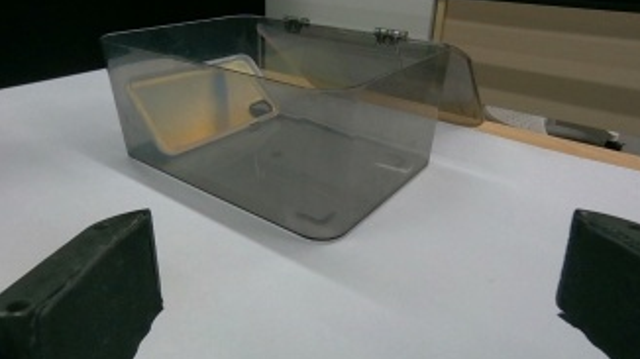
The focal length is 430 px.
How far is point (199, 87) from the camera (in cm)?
27.0
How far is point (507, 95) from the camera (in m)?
1.410
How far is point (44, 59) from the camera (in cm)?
87.6
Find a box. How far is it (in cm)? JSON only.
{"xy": [277, 110], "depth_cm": 23.8}
